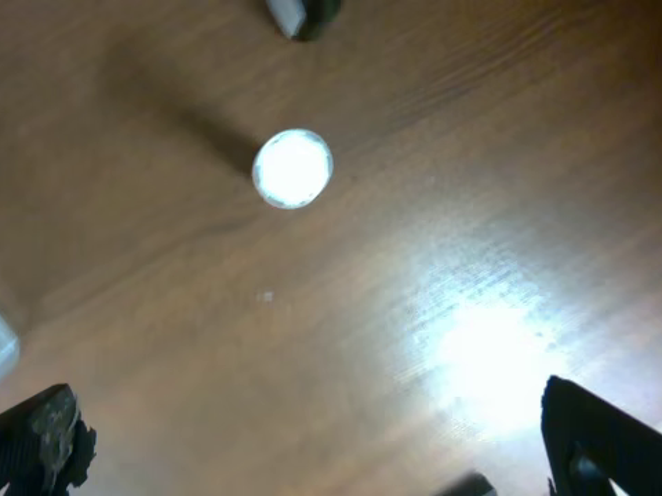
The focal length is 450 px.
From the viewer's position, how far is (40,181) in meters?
0.306

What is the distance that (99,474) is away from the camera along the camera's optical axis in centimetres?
34.9

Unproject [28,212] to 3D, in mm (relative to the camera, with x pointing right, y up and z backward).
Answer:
(-221, 26, -307)

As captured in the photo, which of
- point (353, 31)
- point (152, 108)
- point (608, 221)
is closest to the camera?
point (152, 108)

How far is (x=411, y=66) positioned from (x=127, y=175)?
9.16 inches

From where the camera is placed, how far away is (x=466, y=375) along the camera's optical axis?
1.342ft

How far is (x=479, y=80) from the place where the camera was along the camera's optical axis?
1.205 ft

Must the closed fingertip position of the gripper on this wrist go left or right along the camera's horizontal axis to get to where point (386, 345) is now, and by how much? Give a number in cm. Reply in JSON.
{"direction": "right", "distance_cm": 5.5}

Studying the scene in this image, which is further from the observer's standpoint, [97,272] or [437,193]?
[437,193]

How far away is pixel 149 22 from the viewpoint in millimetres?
306

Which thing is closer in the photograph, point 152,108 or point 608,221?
point 152,108

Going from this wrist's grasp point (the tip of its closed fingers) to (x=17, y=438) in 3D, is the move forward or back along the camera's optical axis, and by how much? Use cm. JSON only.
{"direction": "back", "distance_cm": 2.4}

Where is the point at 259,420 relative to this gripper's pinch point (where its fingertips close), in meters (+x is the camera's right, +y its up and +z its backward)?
(-0.052, -0.111, -0.278)

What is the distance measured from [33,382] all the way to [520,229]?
1.365 feet

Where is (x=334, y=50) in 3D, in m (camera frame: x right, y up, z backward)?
(0.002, 0.150, -0.338)

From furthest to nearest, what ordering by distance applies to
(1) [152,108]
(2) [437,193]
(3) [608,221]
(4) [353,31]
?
(3) [608,221] > (2) [437,193] > (4) [353,31] > (1) [152,108]

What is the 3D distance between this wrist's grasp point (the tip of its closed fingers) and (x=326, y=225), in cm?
26.9

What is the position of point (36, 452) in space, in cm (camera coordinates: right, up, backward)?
(-5.2, -3.6, -7.4)

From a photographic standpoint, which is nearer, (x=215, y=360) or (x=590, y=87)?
(x=215, y=360)

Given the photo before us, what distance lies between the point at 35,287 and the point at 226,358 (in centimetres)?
15.5

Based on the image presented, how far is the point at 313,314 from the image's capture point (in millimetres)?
368

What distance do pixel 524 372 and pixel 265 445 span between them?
0.242 metres

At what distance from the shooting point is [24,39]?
289 mm

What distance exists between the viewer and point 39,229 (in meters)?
0.311

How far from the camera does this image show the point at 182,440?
36.1 centimetres

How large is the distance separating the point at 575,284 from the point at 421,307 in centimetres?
14.7

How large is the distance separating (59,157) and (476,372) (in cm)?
38.4
